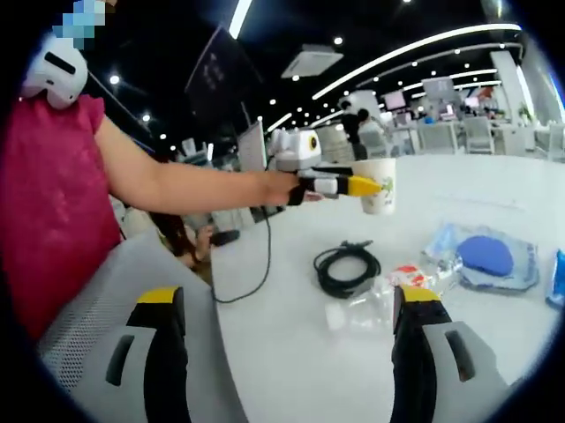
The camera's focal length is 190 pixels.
Operator: Let me know whether pixel 372,128 is farther from the camera than 1 m.
1: Yes
2: No
Robot: 1: Yes
Operator: is pixel 150,197 closer than 0.1 m to the camera
1: No
2: Yes
Robot: 1: No
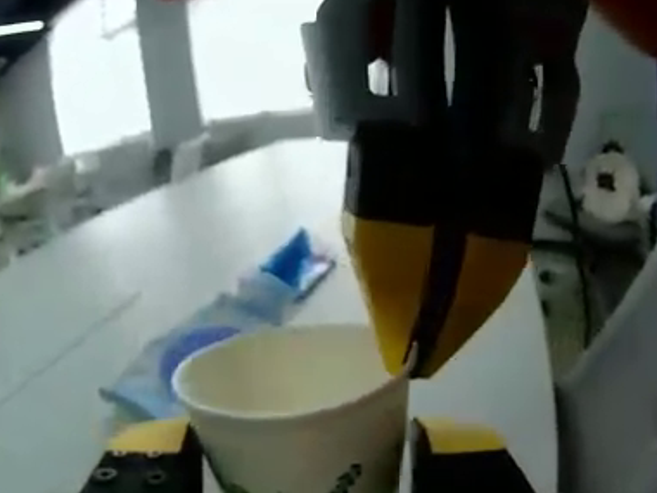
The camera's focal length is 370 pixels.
Operator: Let me know whether the paper cup at 305,457 is farther from the camera than 0.16 m.
1: No
2: Yes
Robot: 1: No
Operator: is pixel 11,191 closer than 1 m to the camera
1: No
2: Yes
Robot: 1: No
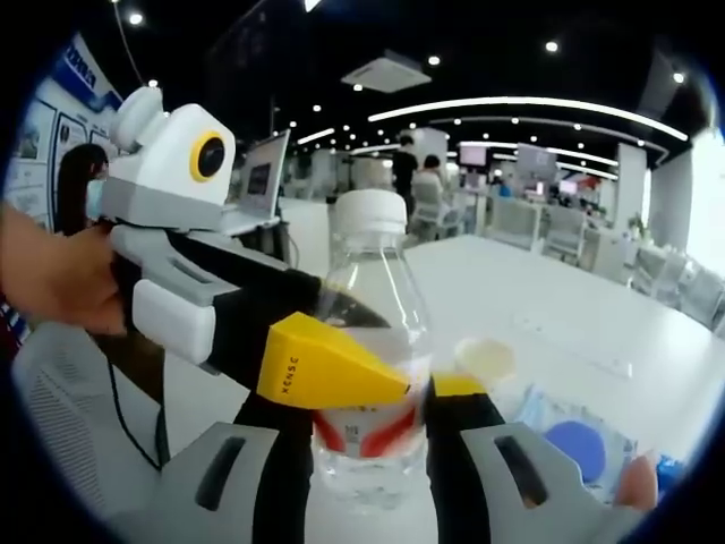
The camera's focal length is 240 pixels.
Operator: Let me know whether pixel 384,413 is farther from the camera than 0.04 m.
1: Yes
2: No
Robot: 1: Yes
Operator: is the red-and-white label at 365,433 closer than 0.1 m to the camera
1: Yes
2: No
Robot: 1: Yes
